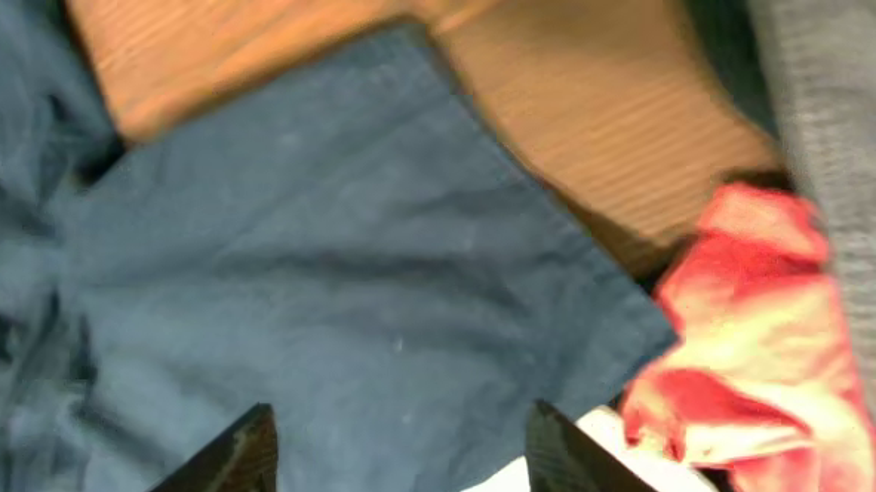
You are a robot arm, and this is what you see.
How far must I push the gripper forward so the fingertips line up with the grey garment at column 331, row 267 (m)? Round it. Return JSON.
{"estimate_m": 0.18}

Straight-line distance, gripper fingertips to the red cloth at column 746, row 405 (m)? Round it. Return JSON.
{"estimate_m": 0.18}

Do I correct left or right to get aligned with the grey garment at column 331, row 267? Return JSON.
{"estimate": "left"}

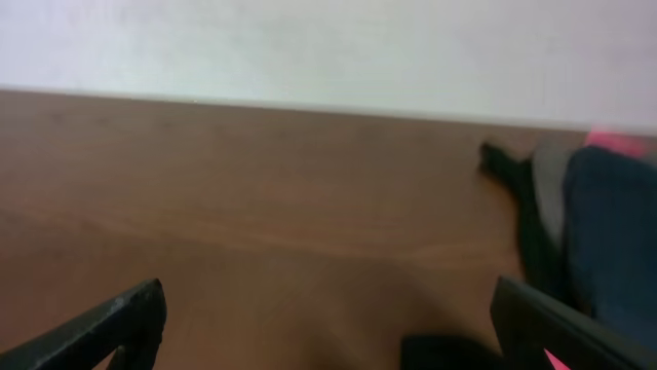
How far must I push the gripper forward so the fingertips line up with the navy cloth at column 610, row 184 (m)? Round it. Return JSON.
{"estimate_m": 0.24}

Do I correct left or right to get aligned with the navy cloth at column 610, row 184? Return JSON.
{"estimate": "right"}

